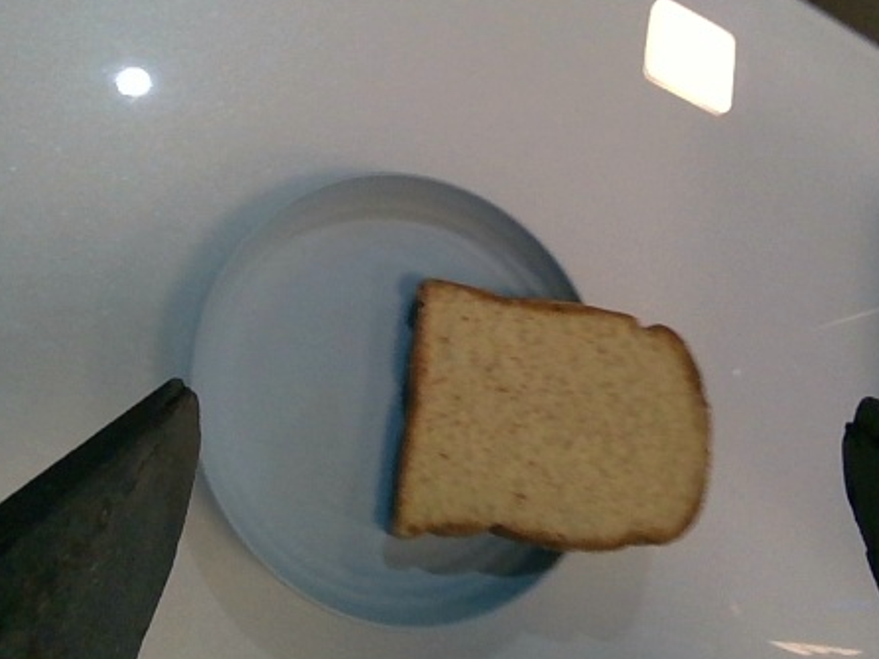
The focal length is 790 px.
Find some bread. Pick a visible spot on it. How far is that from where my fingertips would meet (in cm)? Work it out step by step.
Where the fingertips would meet: pixel (515, 415), depth ≈ 10.2 cm
Bread: pixel (546, 419), depth ≈ 35.2 cm
Ahead = object depth − fingertip depth = 35.2 − 10.2 = 25.0 cm
Right of the fingertips ≈ 3.6 cm
Down from the fingertips ≈ 5.4 cm
Straight-line distance = √(ahead² + right² + down²) = √(25.0² + 3.6² + 5.4²) = 25.8 cm
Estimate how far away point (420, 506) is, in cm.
32.6
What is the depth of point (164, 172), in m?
0.357
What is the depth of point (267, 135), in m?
0.387
